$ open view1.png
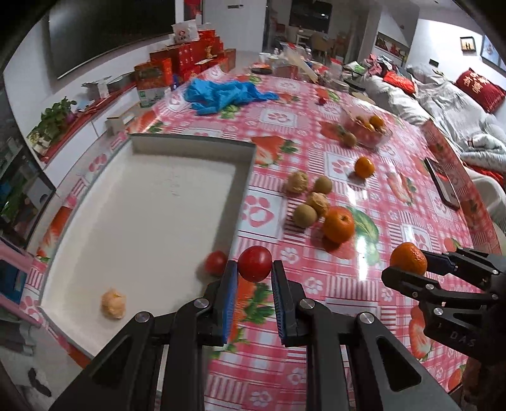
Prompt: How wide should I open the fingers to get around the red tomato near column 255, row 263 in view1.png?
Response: Approximately 0.8 inches.

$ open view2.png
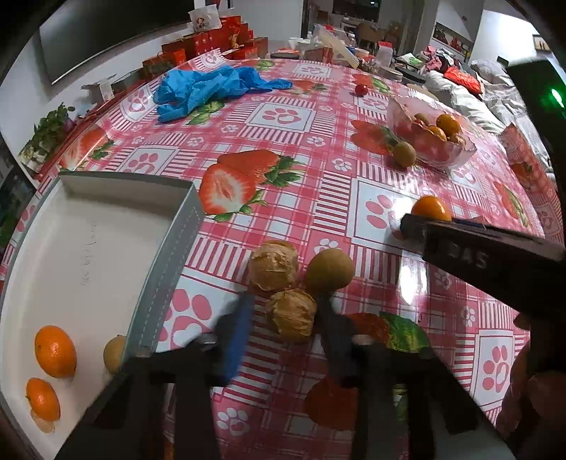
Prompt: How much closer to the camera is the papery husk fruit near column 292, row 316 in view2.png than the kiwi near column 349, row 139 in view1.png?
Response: 8.4 inches.

